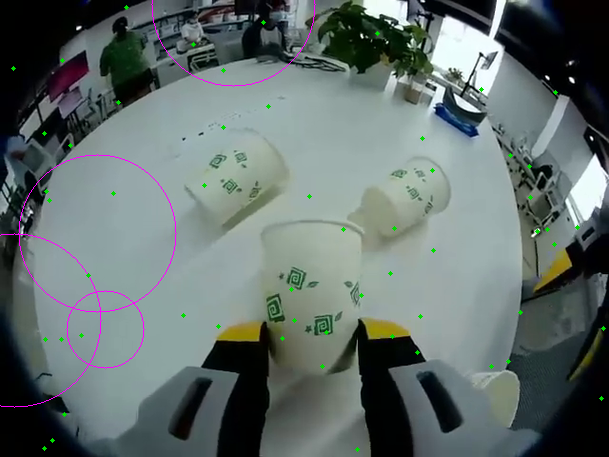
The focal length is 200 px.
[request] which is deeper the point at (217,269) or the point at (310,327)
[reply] point at (217,269)
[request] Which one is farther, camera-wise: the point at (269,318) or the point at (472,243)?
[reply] point at (472,243)
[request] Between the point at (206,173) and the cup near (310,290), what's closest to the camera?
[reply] cup near (310,290)
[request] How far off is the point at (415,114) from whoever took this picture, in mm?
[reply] 441
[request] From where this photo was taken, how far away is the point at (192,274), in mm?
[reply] 163
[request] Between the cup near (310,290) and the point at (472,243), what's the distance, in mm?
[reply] 264
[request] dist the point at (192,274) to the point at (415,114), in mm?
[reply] 611
